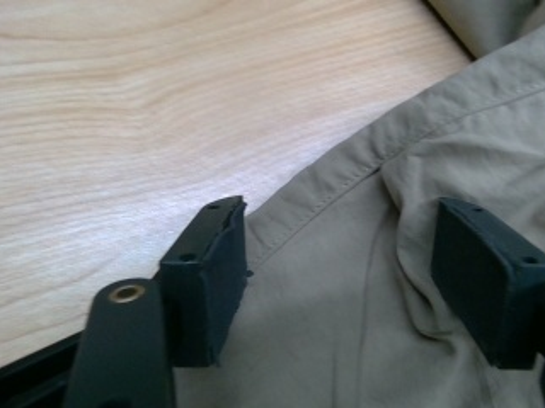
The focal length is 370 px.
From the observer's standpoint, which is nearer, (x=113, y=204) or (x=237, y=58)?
(x=113, y=204)

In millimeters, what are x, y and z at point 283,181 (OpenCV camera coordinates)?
(4, -7, 114)

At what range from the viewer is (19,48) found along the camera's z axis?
13.6 cm

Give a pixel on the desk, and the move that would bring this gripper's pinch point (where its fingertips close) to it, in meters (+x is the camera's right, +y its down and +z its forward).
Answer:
(116, 102), offset (-0.072, -0.042, 0.018)

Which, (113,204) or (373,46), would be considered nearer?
(113,204)

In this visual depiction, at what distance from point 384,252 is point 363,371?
0.030m

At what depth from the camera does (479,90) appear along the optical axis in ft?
0.381

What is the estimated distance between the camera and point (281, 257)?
97 mm

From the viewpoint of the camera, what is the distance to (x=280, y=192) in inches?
4.05

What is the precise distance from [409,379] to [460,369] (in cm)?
1.3

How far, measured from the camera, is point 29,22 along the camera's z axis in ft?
0.462

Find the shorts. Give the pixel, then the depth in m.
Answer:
[491,143], 0.107 m

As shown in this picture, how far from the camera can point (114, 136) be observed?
12.5 cm

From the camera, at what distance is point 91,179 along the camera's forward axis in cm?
11.9

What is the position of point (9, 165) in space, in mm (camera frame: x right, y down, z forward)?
(-80, -12, 120)

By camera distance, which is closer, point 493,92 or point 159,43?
point 493,92

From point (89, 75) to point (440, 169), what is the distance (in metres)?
0.121

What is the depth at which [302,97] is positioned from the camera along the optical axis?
134 mm
